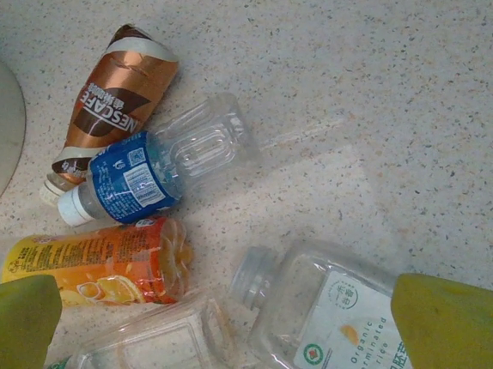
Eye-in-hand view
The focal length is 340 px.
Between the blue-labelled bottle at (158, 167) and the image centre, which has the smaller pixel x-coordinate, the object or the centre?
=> the object
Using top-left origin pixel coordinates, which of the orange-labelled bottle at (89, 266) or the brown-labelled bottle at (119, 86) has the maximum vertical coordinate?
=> the orange-labelled bottle
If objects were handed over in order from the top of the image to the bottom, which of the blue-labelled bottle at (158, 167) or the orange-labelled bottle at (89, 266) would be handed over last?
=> the orange-labelled bottle
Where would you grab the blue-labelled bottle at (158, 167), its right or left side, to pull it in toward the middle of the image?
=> right
